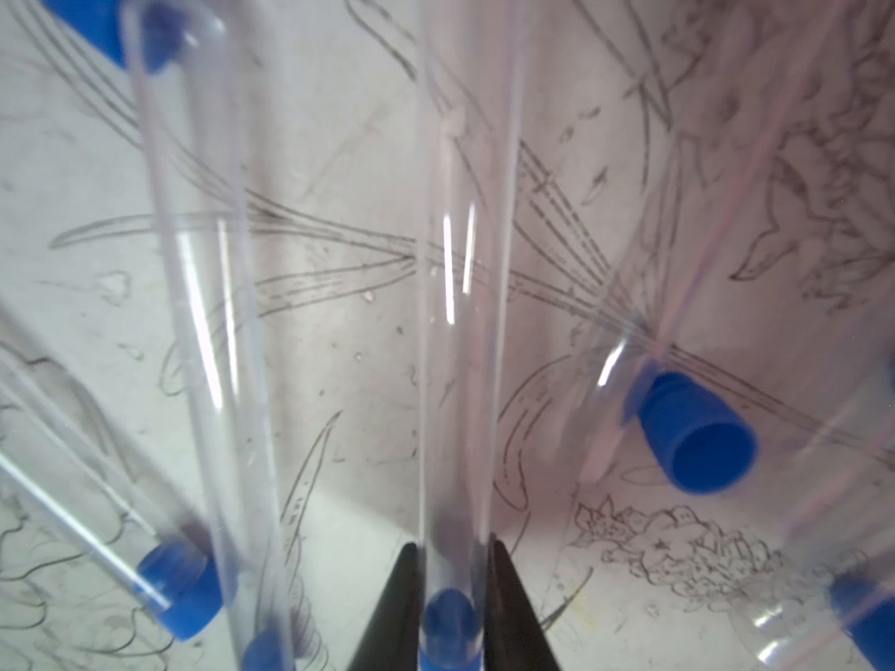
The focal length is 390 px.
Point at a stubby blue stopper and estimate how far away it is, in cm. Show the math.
Location: (176, 566)
Edges: (148, 554), (212, 618)
Apparent size = √((212 − 148)² + (618 − 554)²) = 91 px
Real size ≈ 2.2 cm
Depth = focal length × real size ÷ apparent size = 390 × 2.2 ÷ 91 = 9.4 cm
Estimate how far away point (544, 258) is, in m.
0.075
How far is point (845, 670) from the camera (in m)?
0.120
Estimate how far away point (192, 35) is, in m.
0.063
